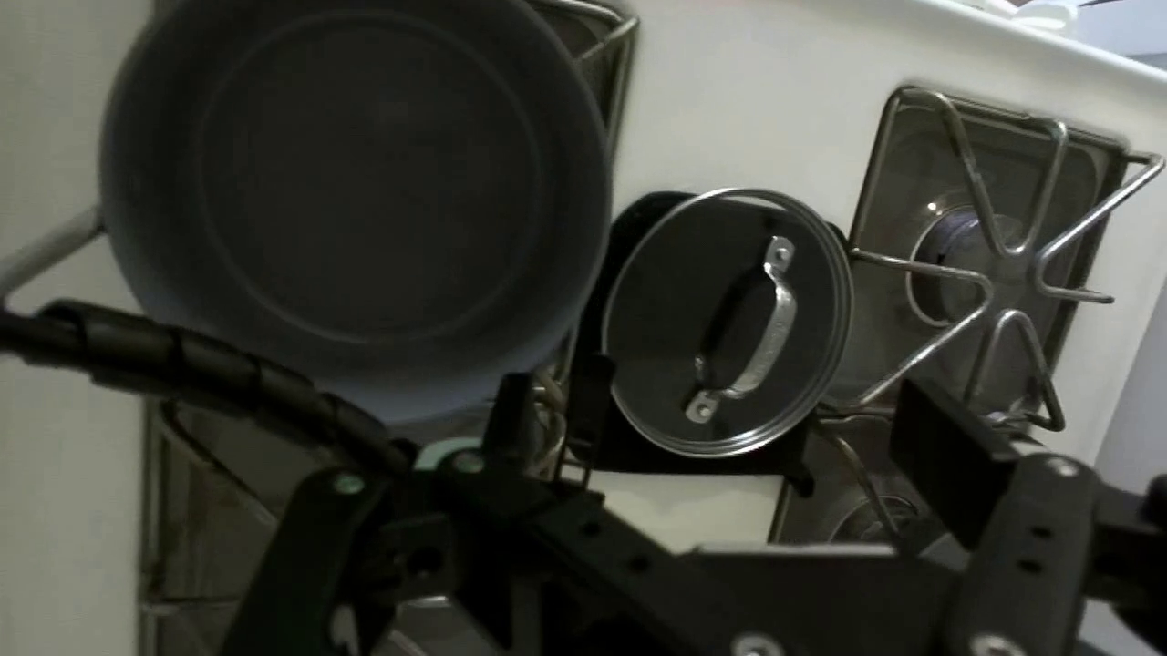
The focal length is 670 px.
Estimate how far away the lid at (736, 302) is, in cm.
40.6
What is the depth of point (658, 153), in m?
0.376
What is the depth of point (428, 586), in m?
0.115
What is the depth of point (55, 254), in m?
0.298
